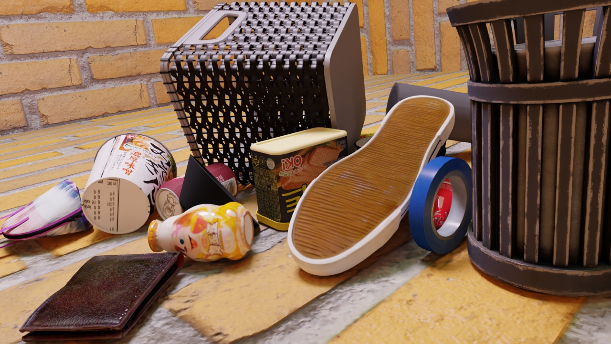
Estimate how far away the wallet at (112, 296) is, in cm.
40.9
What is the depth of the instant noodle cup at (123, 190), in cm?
62.8
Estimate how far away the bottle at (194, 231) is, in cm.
47.7
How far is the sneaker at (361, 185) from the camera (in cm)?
51.6
